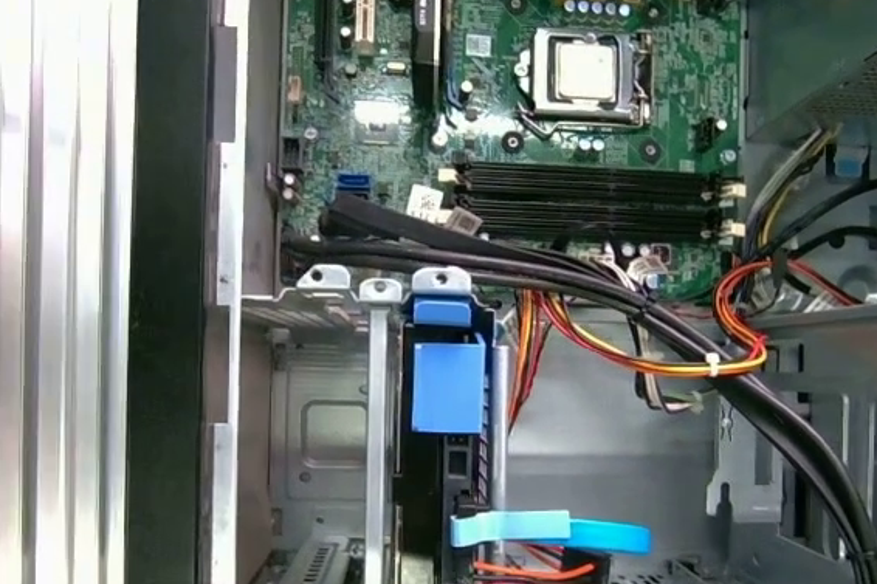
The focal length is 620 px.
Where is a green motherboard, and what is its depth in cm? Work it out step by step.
Position in the image: (357, 121)
Opposite edges: (282, 110), (738, 110)
Span in the image = 738 - 282 = 456 px
Actual span ≈ 24.6 cm
Depth = focal length · actual span / span in the image = 620 · 24.6 / 456 = 33.4 cm
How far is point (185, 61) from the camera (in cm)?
15.8
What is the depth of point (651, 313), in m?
0.264
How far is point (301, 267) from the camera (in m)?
0.302
